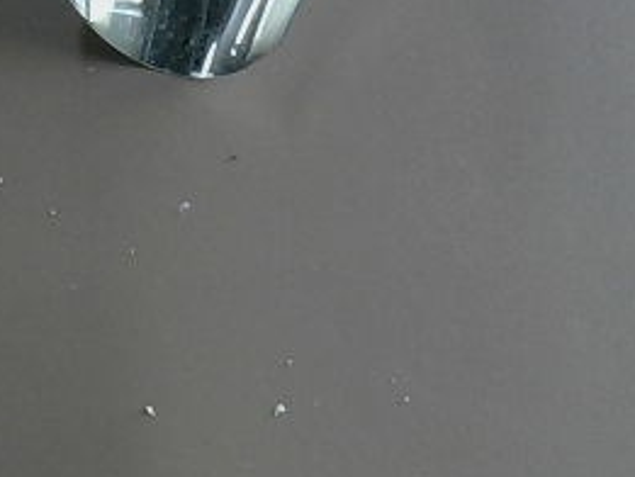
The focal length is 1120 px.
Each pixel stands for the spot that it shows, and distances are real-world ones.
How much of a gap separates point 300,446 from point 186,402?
0.037 meters

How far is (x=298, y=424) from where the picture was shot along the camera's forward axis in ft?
1.109

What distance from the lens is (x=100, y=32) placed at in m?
0.331

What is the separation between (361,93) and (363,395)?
0.300 ft

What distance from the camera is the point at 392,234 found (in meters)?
0.342

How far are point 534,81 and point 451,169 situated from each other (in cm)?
3.6

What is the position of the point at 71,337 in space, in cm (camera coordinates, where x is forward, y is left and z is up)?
(34.0, 7.5, -3.0)

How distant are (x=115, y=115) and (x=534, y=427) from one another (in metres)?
0.158

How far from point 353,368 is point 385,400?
0.53 inches

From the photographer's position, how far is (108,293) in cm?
34.1

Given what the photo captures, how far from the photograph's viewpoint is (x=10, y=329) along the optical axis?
341mm

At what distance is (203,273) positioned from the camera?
1.120 ft

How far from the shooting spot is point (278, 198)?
1.125ft

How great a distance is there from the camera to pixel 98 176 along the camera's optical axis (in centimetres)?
34.4

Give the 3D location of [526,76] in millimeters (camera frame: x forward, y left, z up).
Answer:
(345, -63, 48)

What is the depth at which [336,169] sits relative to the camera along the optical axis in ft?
1.127

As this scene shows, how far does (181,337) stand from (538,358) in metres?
0.108

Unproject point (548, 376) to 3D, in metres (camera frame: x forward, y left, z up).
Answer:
(0.338, -0.070, -0.042)
